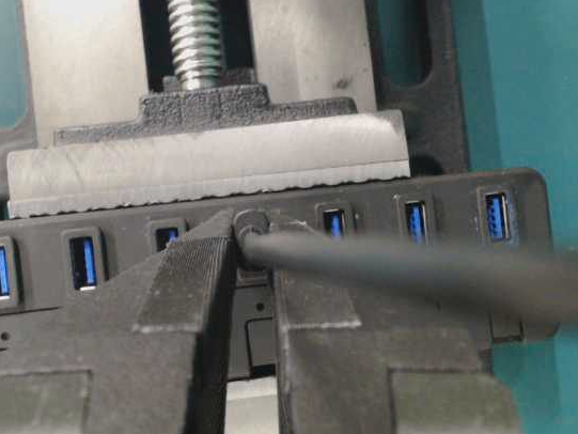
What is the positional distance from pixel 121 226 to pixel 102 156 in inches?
0.71

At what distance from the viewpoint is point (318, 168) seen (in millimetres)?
177

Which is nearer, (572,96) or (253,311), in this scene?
(253,311)

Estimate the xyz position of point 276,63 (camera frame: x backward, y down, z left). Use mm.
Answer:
(-202, -44, 4)

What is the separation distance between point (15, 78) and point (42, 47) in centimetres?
3.5

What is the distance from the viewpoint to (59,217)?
0.170 metres

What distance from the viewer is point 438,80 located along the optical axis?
0.735 ft

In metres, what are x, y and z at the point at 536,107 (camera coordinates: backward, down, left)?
(-0.236, -0.037, -0.083)

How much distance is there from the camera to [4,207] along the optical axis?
0.702 feet

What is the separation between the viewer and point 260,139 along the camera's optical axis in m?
0.176

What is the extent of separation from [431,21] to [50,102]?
121 mm

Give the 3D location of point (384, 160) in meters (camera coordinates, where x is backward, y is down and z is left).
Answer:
(-0.179, -0.014, -0.024)

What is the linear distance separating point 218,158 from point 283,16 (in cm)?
5.4

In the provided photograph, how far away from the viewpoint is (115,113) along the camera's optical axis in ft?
0.644

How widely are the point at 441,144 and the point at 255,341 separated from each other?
9.1cm

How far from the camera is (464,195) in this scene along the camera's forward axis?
180 millimetres

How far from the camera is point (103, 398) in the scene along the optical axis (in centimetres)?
8.2

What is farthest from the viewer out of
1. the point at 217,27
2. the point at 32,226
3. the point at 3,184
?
the point at 3,184

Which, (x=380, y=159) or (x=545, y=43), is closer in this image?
(x=380, y=159)

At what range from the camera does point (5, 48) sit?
224 mm

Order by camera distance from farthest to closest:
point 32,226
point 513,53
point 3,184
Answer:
point 513,53 → point 3,184 → point 32,226

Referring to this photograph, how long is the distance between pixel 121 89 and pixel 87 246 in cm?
5.0

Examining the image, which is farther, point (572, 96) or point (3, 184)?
point (572, 96)
